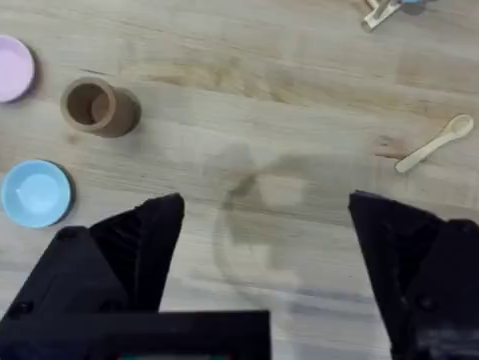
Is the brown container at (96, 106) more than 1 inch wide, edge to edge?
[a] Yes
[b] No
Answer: [a] Yes
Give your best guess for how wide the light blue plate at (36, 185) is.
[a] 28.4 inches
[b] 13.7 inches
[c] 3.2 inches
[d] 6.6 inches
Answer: [c] 3.2 inches
